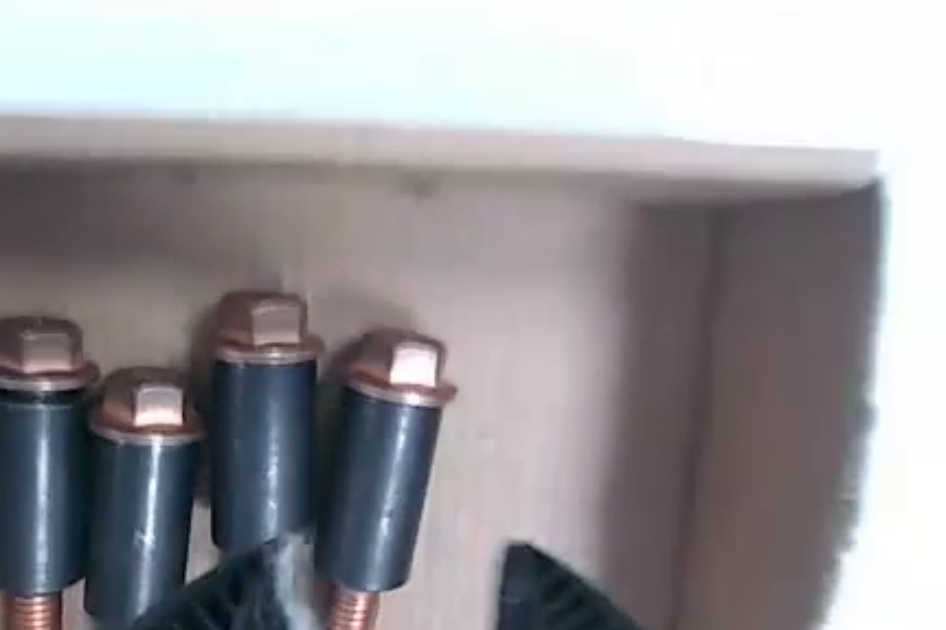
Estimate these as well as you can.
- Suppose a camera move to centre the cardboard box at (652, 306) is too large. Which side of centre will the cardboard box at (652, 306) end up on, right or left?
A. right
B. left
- B. left
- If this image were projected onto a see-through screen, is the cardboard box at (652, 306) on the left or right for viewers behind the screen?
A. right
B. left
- B. left
